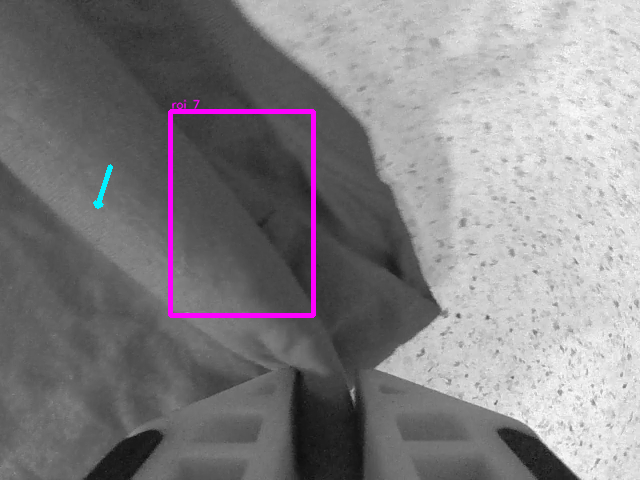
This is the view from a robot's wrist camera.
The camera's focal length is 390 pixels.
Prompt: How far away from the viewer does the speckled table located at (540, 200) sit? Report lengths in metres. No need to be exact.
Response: 0.17 m

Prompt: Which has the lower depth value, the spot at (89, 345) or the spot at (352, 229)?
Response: the spot at (89, 345)

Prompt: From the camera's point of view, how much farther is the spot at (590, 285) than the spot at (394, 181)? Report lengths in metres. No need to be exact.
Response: 0.03 m

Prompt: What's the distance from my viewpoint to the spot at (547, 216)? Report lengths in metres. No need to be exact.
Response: 0.17 m

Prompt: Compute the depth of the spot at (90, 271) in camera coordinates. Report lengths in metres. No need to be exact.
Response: 0.11 m

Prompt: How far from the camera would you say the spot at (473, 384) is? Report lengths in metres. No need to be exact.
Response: 0.15 m

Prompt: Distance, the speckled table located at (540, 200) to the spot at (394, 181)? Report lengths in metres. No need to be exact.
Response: 0.07 m

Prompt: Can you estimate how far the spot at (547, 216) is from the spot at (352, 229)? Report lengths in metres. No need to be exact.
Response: 0.10 m

